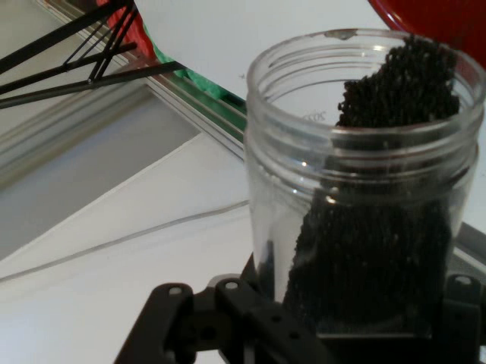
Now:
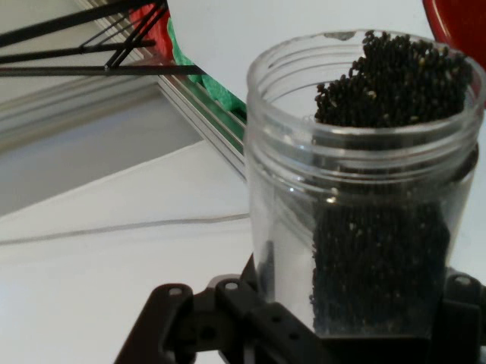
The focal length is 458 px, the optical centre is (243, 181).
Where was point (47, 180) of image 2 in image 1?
[59, 202]
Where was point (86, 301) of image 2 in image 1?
[117, 311]
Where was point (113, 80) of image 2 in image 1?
[102, 90]
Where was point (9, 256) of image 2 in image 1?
[37, 282]
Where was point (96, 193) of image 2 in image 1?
[108, 205]
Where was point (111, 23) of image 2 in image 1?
[91, 33]
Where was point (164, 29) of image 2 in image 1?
[141, 30]
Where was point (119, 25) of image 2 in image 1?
[99, 33]
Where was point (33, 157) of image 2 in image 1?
[42, 181]
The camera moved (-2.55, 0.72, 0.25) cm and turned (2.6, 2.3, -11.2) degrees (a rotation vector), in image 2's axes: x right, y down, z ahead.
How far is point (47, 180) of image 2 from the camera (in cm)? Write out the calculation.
Same point in image 1: (59, 202)
Lens distortion: small
Corrected for the turn = (59, 202) rotated by (-2.6, -2.3, 11.2) degrees = (34, 185)
Disparity in x = 34 − 47 = -13 px
Pixels from centre = 34 − 243 = -209 px
Depth = (focal length × move right − pixels from centre × move ahead) / disparity = (458 × (-2.55) − (-209) × 0.25) / (-13) = (-1167.9 − (-52.25)) / (-13) = -1115.65 / (-13) = 85.8 cm
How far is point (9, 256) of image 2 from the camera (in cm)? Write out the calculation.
Same point in image 1: (37, 282)
Lens distortion: small
Corrected for the turn = (37, 282) rotated by (-2.6, -2.3, 11.2) degrees = (-6, 261)
Disparity in x = -6 − 9 = -15 px
Pixels from centre = -6 − 243 = -249 px
Depth = (focal length × move right − pixels from centre × move ahead) / disparity = (458 × (-2.55) − (-249) × 0.25) / (-15) = (-1167.9 − (-62.25)) / (-15) = -1105.65 / (-15) = 73.7 cm
